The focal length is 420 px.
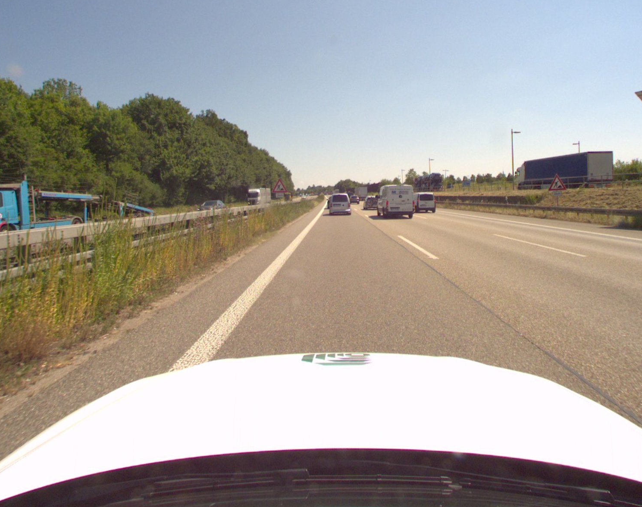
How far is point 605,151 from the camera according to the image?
39646mm

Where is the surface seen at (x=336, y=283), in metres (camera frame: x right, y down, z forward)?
(0.29, 0.49, 7.64)

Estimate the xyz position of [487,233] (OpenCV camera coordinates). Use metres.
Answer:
(6.56, -0.79, 16.38)

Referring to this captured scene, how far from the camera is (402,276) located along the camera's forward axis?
8.15 m

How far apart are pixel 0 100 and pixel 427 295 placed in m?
41.2

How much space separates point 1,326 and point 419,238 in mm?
12785

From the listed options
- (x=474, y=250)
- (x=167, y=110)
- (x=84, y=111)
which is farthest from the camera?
(x=167, y=110)

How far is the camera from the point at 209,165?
7758 centimetres

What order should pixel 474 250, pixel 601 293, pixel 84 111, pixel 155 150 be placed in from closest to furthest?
pixel 601 293, pixel 474 250, pixel 84 111, pixel 155 150

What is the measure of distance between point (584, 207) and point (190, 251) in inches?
885

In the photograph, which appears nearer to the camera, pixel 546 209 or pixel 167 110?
pixel 546 209

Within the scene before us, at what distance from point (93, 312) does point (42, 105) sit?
52619 millimetres

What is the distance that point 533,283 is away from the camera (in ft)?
23.8

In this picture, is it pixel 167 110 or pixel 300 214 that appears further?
pixel 167 110

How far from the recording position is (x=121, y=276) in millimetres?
5985

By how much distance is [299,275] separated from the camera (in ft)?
27.6

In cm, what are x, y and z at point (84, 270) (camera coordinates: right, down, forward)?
(-298, 18, 541)

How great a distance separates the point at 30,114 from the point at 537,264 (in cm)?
5279

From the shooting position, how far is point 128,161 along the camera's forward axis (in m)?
55.8

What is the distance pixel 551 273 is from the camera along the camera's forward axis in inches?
319

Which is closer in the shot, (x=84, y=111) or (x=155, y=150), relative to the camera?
(x=84, y=111)

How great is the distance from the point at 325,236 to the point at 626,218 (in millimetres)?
14257

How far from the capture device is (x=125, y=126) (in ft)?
181
